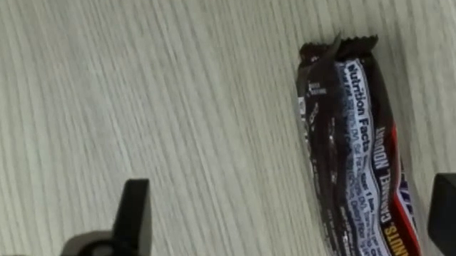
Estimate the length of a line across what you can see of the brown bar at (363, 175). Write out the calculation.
Physical size ≈ 3.4 cm
Opposite edges: (313, 186), (402, 167)
Apparent size = sqrt((402 - 313)^2 + (186 - 167)^2) = 91 px
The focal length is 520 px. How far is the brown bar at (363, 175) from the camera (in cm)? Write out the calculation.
Depth = focal length * physical size / apparent size = 520 * 3.4 / 91 = 19.4 cm
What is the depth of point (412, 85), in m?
0.210
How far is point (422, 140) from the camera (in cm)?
21.2
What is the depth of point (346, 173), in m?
0.194
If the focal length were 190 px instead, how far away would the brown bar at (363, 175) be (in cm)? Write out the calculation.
Depth = focal length * physical size / apparent size = 190 * 3.4 / 91 = 7.1 cm
